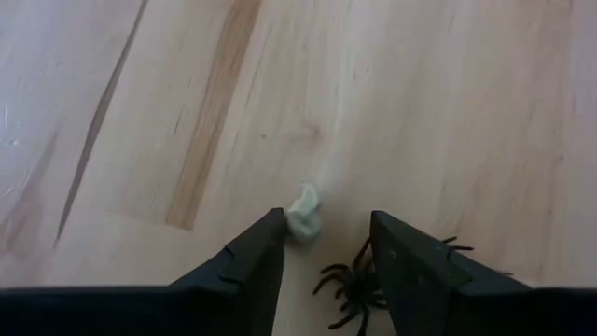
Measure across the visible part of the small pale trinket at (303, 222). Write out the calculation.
Real span ≈ 2.0 cm
Endpoints: (303, 187), (303, 242)
Span in the image = 242 − 187 = 55 px
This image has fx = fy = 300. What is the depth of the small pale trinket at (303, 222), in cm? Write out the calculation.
Distance = focal length × real span / span in the image = 300 × 2.0 / 55 = 10.9 cm
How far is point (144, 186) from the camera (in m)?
0.11
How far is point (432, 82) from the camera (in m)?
0.12
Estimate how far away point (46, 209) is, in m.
0.11
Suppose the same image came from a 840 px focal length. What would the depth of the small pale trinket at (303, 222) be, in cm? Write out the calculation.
Distance = focal length × real span / span in the image = 840 × 2.0 / 55 = 30.5 cm
